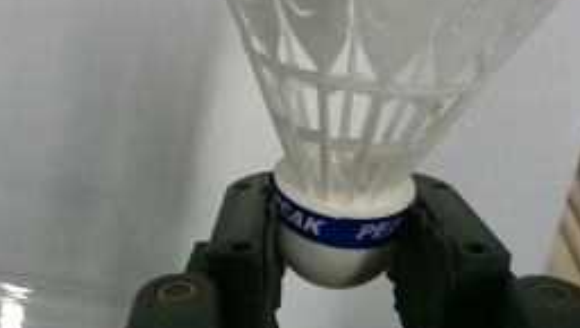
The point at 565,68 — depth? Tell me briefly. Looks like 24.3 centimeters.
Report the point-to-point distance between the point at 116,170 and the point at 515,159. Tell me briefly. My estimate is 19.4 centimeters.
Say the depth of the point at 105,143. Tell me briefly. It's roughly 22.5 centimeters from the lens.
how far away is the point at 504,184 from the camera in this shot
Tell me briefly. Its depth is about 24.9 centimeters.
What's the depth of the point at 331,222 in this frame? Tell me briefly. The depth is 8.7 centimeters.
